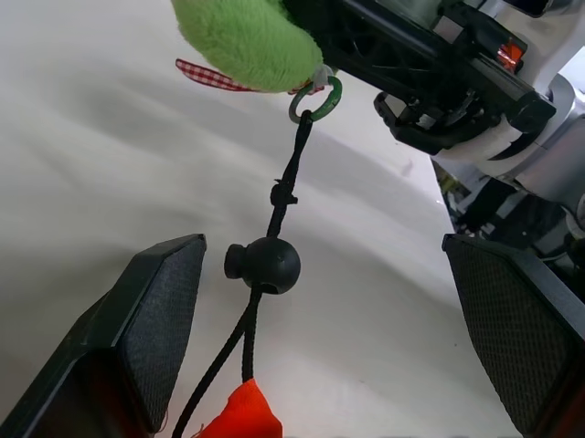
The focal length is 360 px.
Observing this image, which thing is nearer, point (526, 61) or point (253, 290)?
point (253, 290)

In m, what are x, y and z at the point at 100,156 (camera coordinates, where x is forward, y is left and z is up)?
(0.155, 0.083, 0.028)

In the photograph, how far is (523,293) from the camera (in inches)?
2.73

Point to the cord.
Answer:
[290, 182]

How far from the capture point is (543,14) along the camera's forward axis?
0.138 m

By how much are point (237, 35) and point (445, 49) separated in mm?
88

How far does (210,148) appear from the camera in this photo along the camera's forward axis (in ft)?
0.674

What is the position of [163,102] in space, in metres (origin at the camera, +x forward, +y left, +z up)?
(0.207, 0.074, 0.068)

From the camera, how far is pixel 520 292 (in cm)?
7.0

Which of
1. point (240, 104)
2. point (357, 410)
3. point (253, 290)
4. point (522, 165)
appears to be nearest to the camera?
point (253, 290)

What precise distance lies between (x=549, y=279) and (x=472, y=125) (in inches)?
3.98

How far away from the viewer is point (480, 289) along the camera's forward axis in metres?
0.084

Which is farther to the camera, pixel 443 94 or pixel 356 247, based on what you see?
pixel 356 247

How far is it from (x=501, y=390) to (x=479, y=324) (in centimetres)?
1.4

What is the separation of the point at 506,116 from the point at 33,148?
17.9cm

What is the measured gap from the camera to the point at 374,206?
27.6 cm

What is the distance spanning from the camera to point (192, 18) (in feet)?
0.313

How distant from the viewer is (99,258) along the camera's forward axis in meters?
0.125
